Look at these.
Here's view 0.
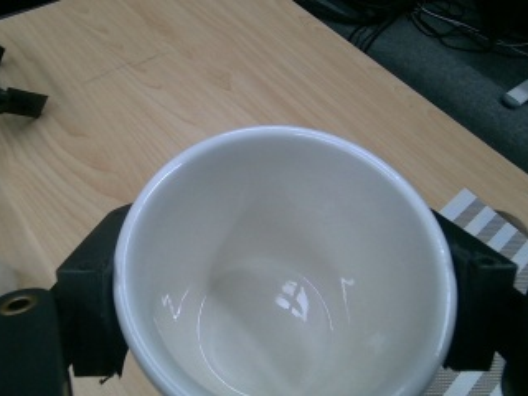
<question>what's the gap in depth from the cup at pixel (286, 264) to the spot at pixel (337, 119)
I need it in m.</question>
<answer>0.290 m</answer>
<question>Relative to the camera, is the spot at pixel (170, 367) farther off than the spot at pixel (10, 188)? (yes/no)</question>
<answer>No</answer>
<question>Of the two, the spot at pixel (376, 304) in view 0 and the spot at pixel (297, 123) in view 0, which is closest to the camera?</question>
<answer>The spot at pixel (376, 304) in view 0</answer>
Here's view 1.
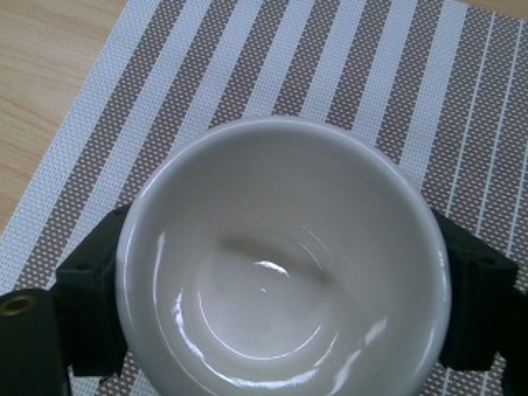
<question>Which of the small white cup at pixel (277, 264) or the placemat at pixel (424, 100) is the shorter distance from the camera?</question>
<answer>The small white cup</answer>
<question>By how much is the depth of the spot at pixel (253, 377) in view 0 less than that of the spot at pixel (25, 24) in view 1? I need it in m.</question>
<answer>0.065 m</answer>
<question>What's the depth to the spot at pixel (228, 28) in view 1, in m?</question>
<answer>0.163 m</answer>
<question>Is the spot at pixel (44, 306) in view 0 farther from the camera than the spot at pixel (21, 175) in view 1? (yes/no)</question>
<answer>No</answer>
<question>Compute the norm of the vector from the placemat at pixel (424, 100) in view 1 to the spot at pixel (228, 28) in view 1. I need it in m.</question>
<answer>0.093 m</answer>
